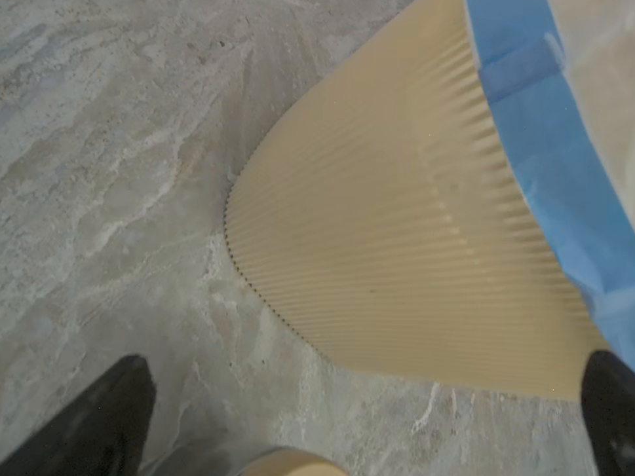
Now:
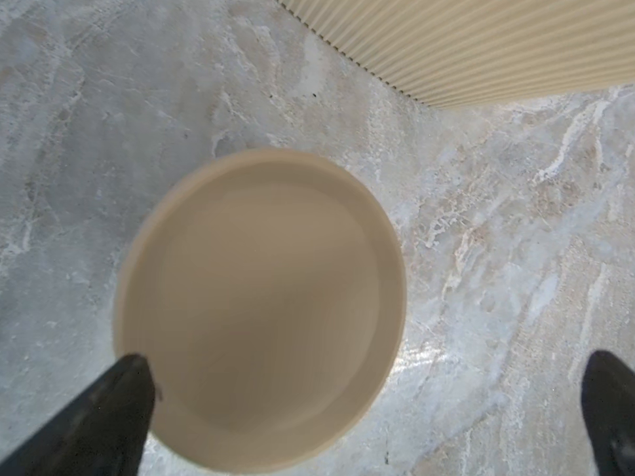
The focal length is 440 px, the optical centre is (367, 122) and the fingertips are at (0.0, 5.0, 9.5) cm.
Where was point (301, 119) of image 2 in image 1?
[250, 385]
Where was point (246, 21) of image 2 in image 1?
[220, 297]
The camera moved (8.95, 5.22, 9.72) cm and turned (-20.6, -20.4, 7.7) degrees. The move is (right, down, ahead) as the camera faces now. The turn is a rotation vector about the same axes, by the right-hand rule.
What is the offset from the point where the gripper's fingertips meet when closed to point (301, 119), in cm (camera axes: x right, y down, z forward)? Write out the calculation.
Match in image 1: (250, 385)
Lens distortion: small
With the camera's turn undone = (250, 385) rotated by (20.6, 20.4, -7.7) degrees = (436, 200)
Shift in x = 436 − 301 = 135 px
Pixels from centre = 436 − 367 = 69 px
Depth = (focal length × move right − pixels from centre × move ahead) ÷ shift = (440 × 8.95 − 69 × 9.72) ÷ 135 = (3938 − 670.68) ÷ 135 = 3267.32 ÷ 135 = 24.2 cm
Right of the camera = (x − centre x) × depth ÷ focal length = (301 − 367) × 24.2 ÷ 440 = -3.6 cm
Down from the camera = (y − centre y) × depth ÷ focal length = (119 − 122) × 24.2 ÷ 440 = -0.2 cm
From the fingertips = (right, down, depth) − fingertips = (-3.6, -0.2, 24.2) − (0.0, 5.0, 9.5) = (-3.6, -5.2, 14.7) cm
Between the fingers? no
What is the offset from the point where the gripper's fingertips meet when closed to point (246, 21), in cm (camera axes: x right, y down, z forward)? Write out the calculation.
Match in image 1: (220, 297)
Lens distortion: small
With the camera's turn undone = (220, 297) rotated by (20.6, 20.4, -7.7) degrees = (399, 132)
Shift in x = 399 − 246 = 153 px
Pixels from centre = 399 − 367 = 32 px
Depth = (focal length × move right − pixels from centre × move ahead) ÷ shift = (440 × 8.95 − 32 × 9.72) ÷ 153 = (3938 − 311.04) ÷ 153 = 3626.96 ÷ 153 = 23.7 cm
Right of the camera ≈ -6.5 cm
Down from the camera ≈ -5.1 cm
From the fingertips = (right, down, depth) − fingertips = (-6.5, -5.1, 23.7) − (0.0, 5.0, 9.5) = (-6.5, -10.1, 14.2) cm
Between the fingers? no
